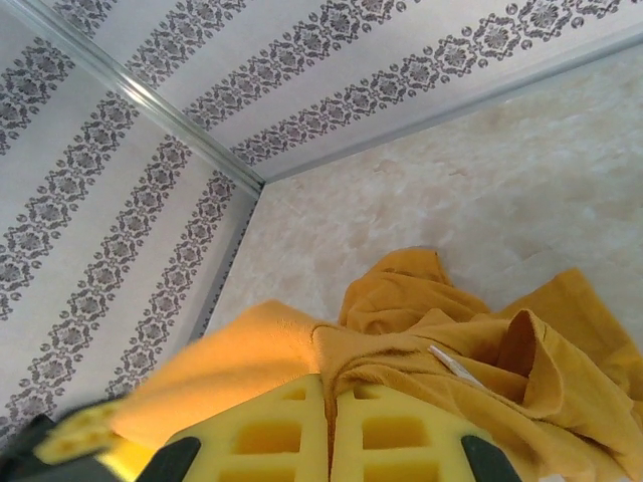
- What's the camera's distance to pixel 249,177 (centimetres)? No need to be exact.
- about 99 cm
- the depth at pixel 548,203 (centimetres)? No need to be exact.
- about 44 cm
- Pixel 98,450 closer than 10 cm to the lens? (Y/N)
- N
